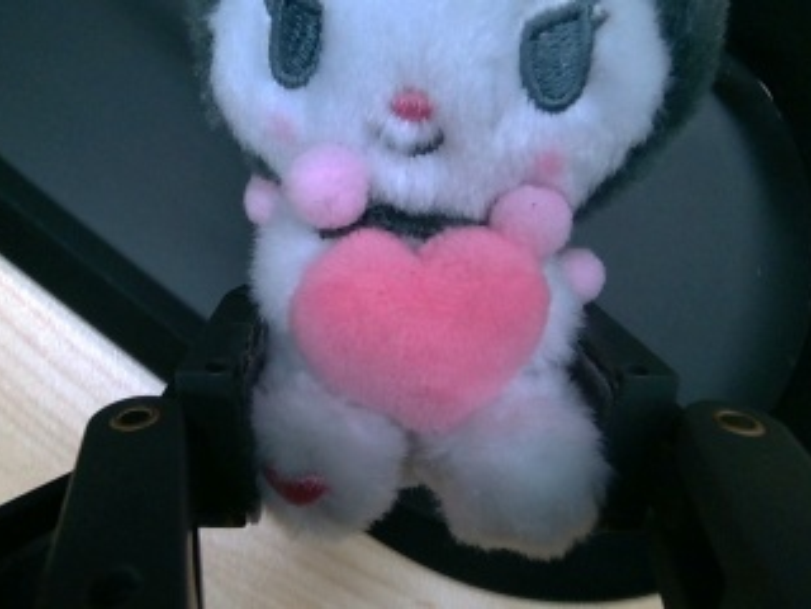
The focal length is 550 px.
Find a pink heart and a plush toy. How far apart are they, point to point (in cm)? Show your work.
Pink heart: at (419, 320), depth ≈ 5.7 cm
Plush toy: at (437, 120), depth ≈ 5.5 cm
Offset across the image ≈ 2.0 cm
Depth offset = 5.7 - 5.5 = 0.2 cm
Straight-line distance = √(offset across the image² + depth offset²) = √(2.0² + 0.2²) = 2.0 cm
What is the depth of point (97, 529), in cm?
5.0
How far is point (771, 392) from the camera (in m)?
0.147
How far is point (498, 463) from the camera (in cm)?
6.3
